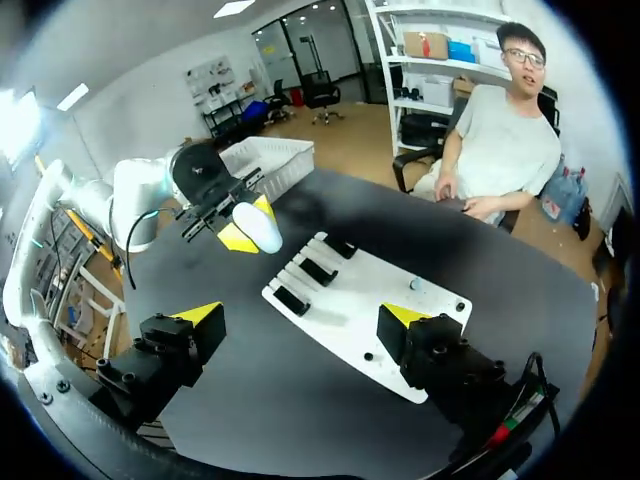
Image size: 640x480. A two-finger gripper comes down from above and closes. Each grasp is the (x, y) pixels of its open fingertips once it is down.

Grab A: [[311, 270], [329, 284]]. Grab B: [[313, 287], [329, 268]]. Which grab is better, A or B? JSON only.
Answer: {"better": "B", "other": "too_narrow"}

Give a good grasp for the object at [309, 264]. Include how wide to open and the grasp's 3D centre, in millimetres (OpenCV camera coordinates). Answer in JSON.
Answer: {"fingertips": [[311, 286], [328, 267]], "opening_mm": 41, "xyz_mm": [18, 69, 326]}

